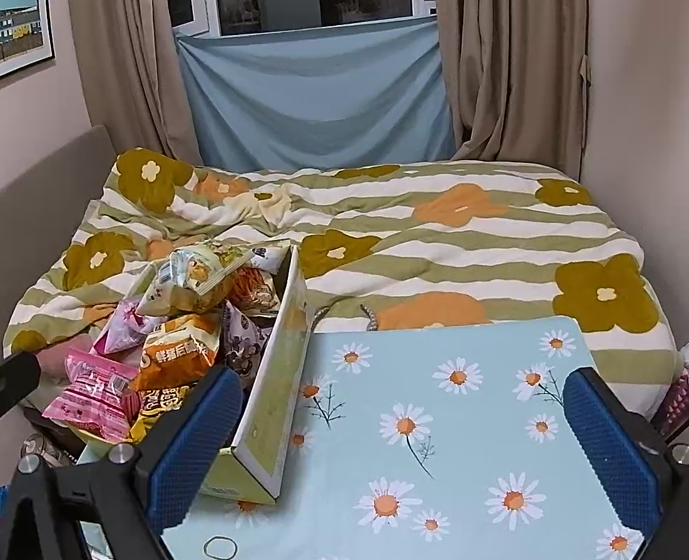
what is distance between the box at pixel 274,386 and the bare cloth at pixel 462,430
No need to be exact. 22 centimetres
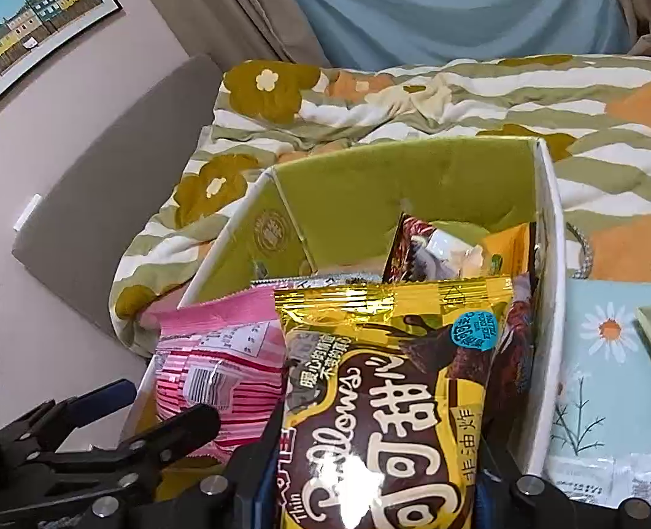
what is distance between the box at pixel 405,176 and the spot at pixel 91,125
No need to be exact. 121 centimetres
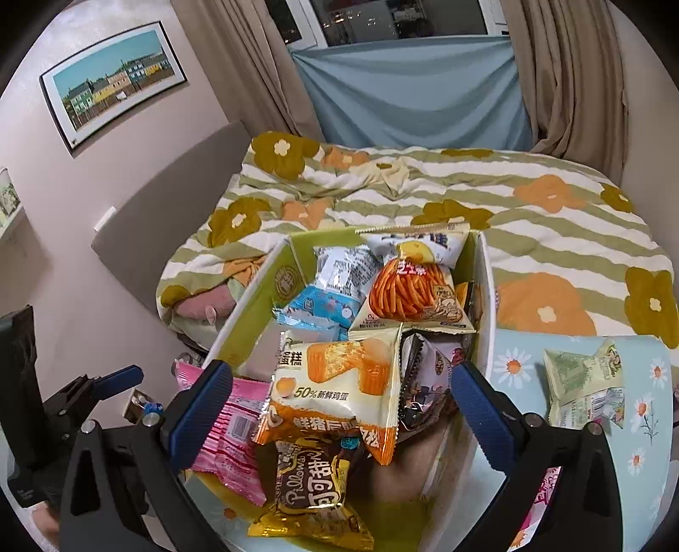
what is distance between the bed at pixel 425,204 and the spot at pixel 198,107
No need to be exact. 129 centimetres
